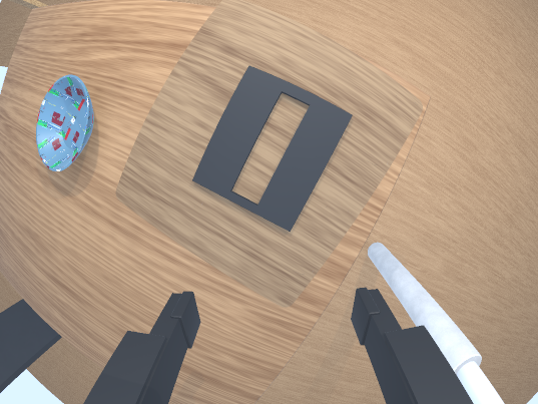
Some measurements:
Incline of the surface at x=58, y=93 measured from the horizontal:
54°
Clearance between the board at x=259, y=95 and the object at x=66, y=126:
19 centimetres
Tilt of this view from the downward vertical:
11°
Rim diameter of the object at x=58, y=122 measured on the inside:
16 centimetres
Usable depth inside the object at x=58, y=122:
4 centimetres
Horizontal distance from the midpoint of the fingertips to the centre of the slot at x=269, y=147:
10 centimetres
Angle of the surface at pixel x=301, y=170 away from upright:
90°
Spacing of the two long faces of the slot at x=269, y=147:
4 centimetres
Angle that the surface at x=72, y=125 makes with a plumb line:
90°
